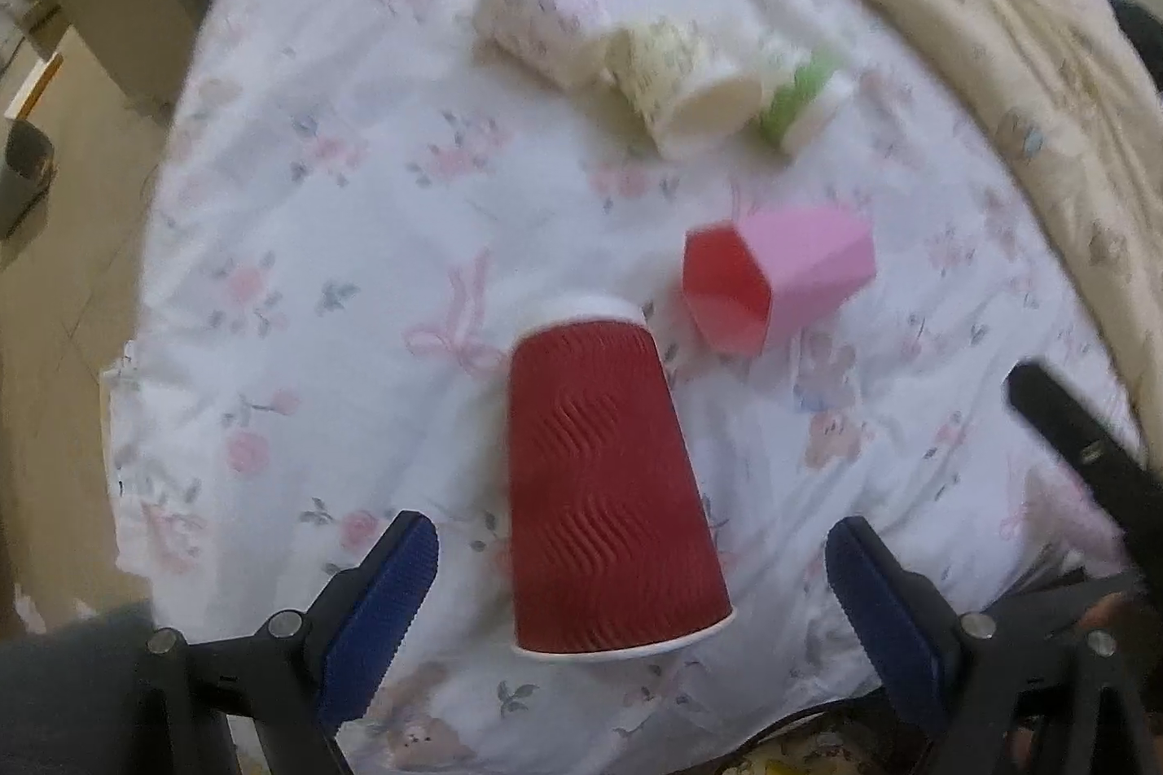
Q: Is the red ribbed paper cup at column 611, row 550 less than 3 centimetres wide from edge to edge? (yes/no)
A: No
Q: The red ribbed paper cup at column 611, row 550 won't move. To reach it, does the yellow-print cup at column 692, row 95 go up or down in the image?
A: Down
